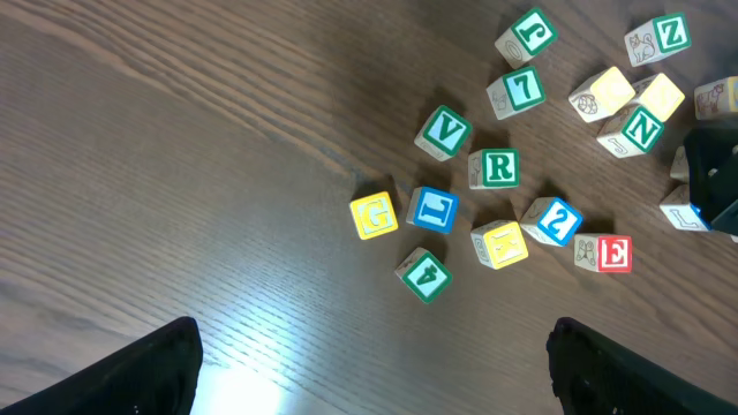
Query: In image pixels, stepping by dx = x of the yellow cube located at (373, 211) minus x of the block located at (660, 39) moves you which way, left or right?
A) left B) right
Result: A
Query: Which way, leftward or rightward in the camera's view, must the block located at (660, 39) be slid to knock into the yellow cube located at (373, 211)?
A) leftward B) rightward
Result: A
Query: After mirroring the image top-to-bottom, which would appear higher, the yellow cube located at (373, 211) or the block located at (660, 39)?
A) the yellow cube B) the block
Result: A
